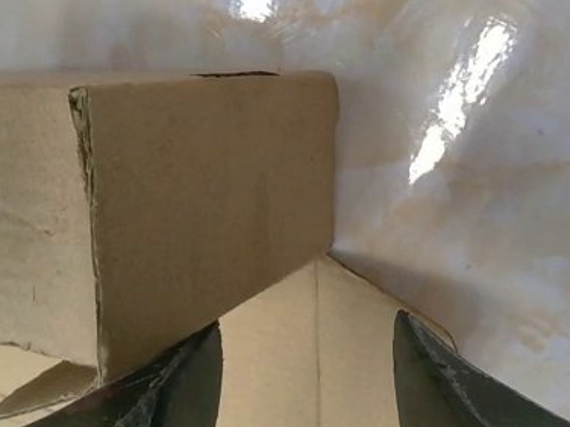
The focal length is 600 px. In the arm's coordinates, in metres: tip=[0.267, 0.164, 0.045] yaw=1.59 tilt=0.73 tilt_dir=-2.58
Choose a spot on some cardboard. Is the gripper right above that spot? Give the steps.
Cardboard: pixel (78, 220)
Where the gripper would land: (354, 290)
Gap right in the image ≈ -0.014 m
Gap up in the image ≈ 0.037 m
Image right, in the arm's axes = (cos(yaw), sin(yaw)) = (cos(1.59), sin(1.59)) = (-0.019, 1.000)
Image up, in the arm's axes = (-sin(yaw), cos(yaw)) = (-1.000, -0.019)
Move = gap right × image right + gap up × image up = -0.014 × (-0.019, 1.000) + 0.037 × (-1.000, -0.019) = (-0.037, -0.015) m
New position = tip + move = (0.267, 0.164) + (-0.037, -0.015) = (0.230, 0.149) m
Distance to move = √((-0.037)² + (-0.015)²) = 0.040 m
Lined up (within 0.02 m)? 0.040 ≥ 0.02, so no
